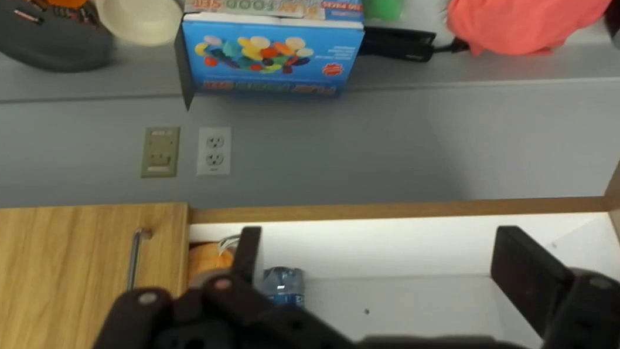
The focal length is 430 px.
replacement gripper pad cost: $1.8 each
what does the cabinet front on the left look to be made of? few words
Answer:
Wood or wood laminate
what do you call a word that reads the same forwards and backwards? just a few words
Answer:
A palindrome
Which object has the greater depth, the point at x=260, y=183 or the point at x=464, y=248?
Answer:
The point at x=260, y=183.
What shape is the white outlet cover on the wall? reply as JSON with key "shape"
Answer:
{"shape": "rectangular"}
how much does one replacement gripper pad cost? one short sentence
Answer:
One replacement gripper pad costs $1.8.
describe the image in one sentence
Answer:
A robot gripper hovers over an open white drawer holding a plastic bottle and something orange, with a blue box of toy food, a pan and other items on the counter above.
